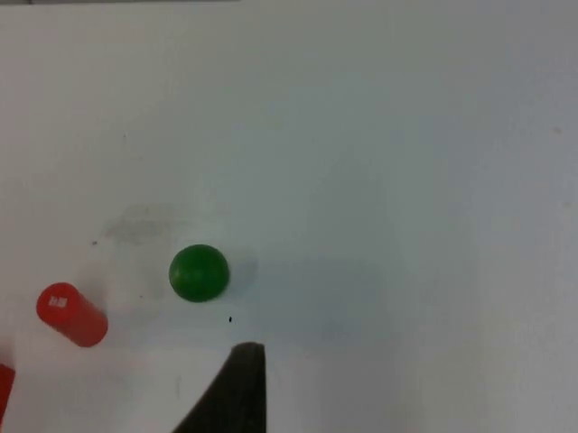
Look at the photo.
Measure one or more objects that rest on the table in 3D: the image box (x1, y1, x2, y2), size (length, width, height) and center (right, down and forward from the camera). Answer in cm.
- red cylinder: [36, 282, 107, 347]; [2.9, 2.7, 5.9]; [-14.7, 7.2, 38.2] cm
- green ball: [169, 244, 229, 302]; [4.0, 3.7, 3.8]; [-6.5, 4.7, 40.8] cm

